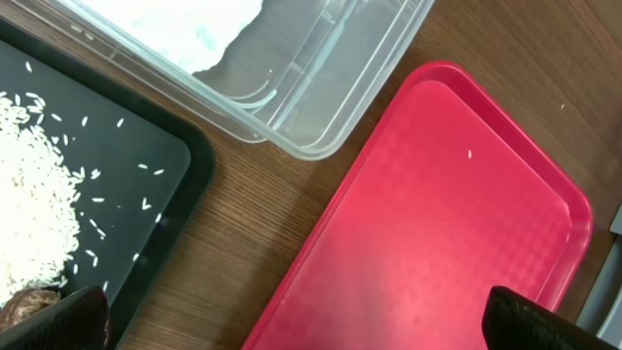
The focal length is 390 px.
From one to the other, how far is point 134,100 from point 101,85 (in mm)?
21

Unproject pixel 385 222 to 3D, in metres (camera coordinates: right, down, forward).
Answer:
(0.064, 0.040, 0.335)

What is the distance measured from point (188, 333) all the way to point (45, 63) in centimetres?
20.4

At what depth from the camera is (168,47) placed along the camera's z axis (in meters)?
0.224

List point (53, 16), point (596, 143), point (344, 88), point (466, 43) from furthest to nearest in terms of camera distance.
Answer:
1. point (596, 143)
2. point (466, 43)
3. point (53, 16)
4. point (344, 88)

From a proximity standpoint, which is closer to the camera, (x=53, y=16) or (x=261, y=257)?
(x=53, y=16)

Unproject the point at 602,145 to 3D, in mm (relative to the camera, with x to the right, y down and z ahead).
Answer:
(332, -33, 445)

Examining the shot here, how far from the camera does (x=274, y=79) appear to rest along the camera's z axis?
282mm

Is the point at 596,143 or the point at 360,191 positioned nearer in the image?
the point at 360,191

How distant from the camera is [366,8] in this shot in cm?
29.7

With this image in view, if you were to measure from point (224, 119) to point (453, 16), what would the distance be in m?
0.226

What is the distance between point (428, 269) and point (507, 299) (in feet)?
0.937

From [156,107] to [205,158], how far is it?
47 mm

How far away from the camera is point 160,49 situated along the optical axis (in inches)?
8.81

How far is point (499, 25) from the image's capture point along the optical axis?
0.367 meters

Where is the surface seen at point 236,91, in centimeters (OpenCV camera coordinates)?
(-5.3, -6.0, 27.2)

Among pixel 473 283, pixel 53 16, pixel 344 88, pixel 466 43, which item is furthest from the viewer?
pixel 473 283

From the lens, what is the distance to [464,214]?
370 millimetres

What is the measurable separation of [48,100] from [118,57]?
0.161 feet

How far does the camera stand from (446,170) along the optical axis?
356 mm

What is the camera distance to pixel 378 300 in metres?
0.341

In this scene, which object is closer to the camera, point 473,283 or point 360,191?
point 360,191

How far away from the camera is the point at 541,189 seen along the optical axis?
0.407 meters
